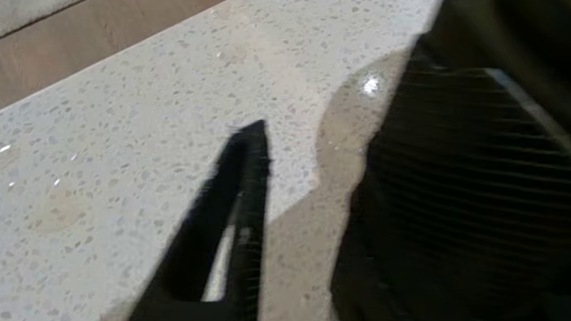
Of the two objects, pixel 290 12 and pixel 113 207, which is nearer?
pixel 113 207

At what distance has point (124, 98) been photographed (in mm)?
276

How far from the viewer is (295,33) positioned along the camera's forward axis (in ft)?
0.949

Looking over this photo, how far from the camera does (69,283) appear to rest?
22.2cm

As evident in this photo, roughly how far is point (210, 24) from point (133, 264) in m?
0.141

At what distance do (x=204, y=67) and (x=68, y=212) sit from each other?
0.328 ft

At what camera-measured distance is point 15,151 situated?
0.263 m

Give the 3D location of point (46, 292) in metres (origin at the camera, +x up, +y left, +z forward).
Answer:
(-0.054, 0.098, 0.220)

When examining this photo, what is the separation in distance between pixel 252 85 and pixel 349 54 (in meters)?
0.054

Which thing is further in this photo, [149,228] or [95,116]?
[95,116]

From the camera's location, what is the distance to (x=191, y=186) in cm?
24.5

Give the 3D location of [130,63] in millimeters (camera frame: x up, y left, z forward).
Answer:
(53, 83, 288)

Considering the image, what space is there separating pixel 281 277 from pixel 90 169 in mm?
108

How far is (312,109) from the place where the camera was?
0.263m

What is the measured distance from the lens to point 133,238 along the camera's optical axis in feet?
0.765

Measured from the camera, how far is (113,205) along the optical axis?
0.797ft

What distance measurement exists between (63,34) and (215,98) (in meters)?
1.395

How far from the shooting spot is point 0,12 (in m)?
1.558

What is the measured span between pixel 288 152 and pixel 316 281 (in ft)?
0.214

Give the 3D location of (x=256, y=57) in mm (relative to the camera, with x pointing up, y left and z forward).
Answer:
(55, 16, 283)
